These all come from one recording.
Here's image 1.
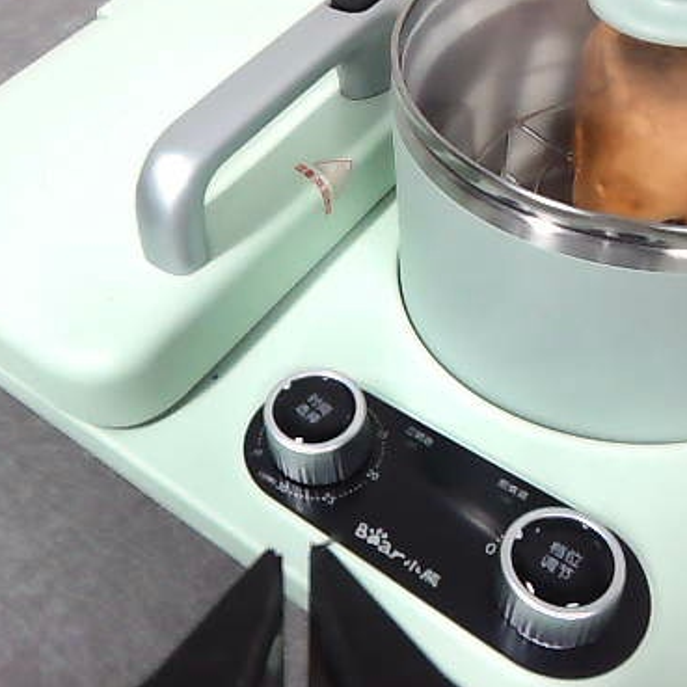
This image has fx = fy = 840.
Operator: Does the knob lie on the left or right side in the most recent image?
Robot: right
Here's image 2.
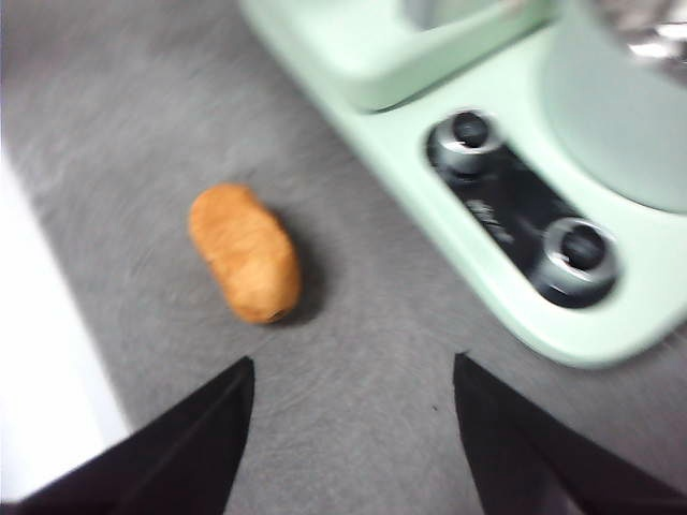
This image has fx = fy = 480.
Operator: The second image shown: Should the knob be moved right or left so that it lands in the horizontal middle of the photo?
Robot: left
